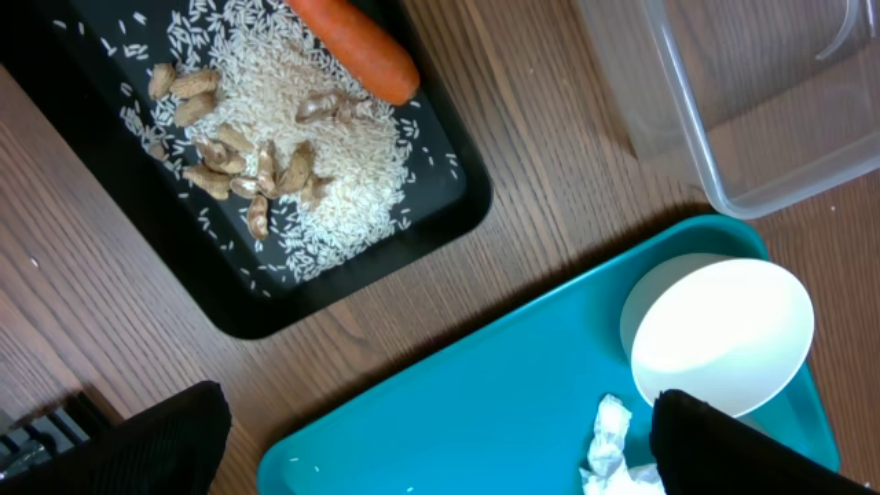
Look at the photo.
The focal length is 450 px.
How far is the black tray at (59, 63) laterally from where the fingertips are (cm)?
left by 21.0
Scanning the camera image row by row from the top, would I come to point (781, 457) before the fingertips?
no
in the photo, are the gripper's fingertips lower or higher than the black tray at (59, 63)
lower
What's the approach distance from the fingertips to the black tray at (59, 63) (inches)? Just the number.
7.6
